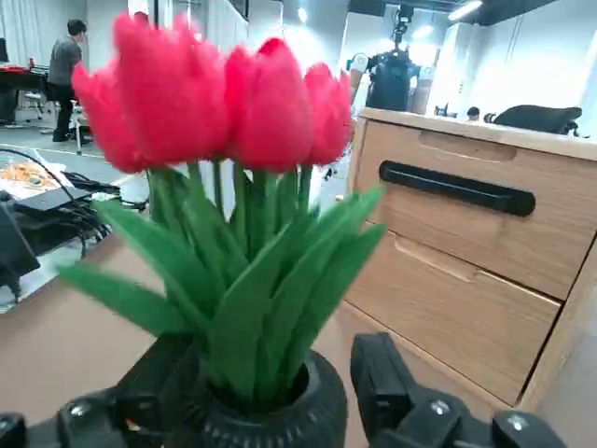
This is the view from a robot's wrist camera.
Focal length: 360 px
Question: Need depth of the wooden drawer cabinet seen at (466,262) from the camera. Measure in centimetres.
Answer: 45.9

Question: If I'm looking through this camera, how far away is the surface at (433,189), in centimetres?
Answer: 44.2

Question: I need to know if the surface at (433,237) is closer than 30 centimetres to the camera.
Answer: no

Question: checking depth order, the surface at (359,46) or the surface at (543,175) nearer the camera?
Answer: surface at (543,175)

